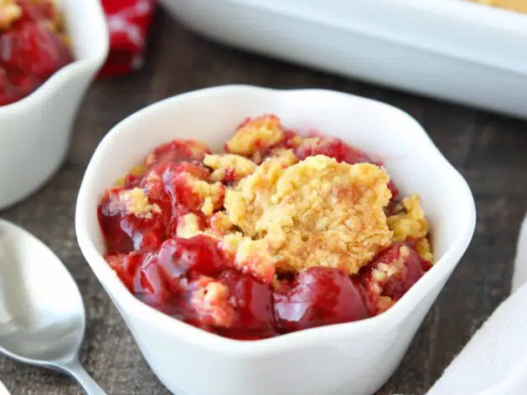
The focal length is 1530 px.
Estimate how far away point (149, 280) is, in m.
0.41
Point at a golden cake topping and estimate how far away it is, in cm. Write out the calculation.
Pixel: (315, 211)
Edge pixels: (225, 204), (384, 218)
Size in pixels = √((384 - 225)² + (218 - 204)²) = 160 px
True size ≈ 4.5 cm
Distance from the camera = focal length × true size / size in pixels = 1530 × 4.5 / 160 = 43.0 cm
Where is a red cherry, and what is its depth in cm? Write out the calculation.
Pixel: (318, 300)
Edge pixels: (275, 307), (360, 294)
Size in pixels = √((360 - 275)² + (307 - 294)²) = 86 px
True size ≈ 2.3 cm
Distance from the camera = focal length × true size / size in pixels = 1530 × 2.3 / 86 = 40.9 cm
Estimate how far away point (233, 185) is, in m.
0.45
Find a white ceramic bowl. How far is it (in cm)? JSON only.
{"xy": [304, 353], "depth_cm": 40.4}
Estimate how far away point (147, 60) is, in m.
0.57
